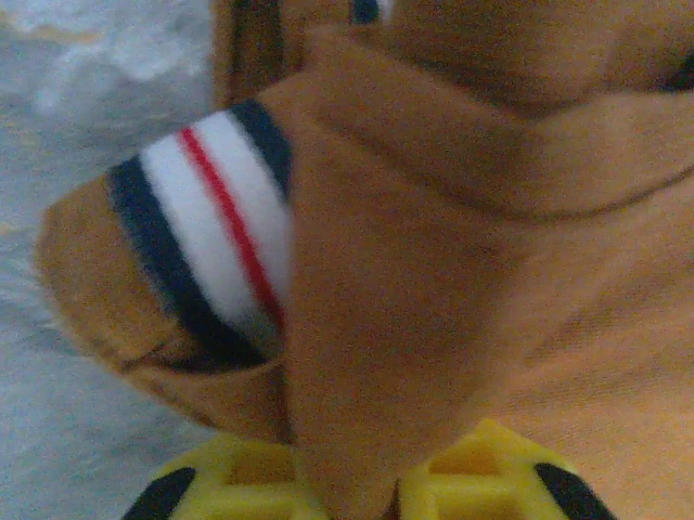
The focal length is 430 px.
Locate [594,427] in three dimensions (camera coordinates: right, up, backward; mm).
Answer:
(56, -39, -98)

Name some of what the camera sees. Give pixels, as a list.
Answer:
- cloth [369, 367]

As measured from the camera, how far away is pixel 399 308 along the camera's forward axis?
0.168 ft

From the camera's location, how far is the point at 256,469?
6.4 centimetres

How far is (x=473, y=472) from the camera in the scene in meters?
0.063

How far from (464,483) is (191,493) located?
0.037m

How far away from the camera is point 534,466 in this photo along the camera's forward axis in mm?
61

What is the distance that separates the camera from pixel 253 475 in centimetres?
6.4

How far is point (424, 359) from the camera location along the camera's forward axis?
5.2 cm

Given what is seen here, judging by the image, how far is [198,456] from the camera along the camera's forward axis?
6.6 centimetres

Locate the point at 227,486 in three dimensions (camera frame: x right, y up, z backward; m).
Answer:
(-0.017, -0.031, -0.058)

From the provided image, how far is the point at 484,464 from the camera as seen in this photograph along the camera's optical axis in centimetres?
6.3
